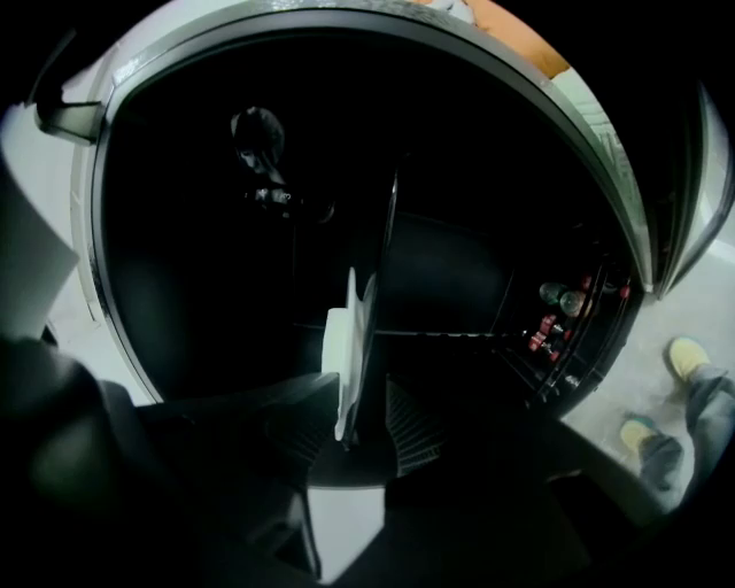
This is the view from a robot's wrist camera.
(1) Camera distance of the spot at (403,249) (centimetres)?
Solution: 35.2
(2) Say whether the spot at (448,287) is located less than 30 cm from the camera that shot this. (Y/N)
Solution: N
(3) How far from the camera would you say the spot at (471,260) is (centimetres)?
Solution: 35.9
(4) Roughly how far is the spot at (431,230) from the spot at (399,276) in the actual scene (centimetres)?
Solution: 11.9
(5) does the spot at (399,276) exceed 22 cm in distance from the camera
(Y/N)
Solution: Y
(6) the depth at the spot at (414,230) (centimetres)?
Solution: 33.4
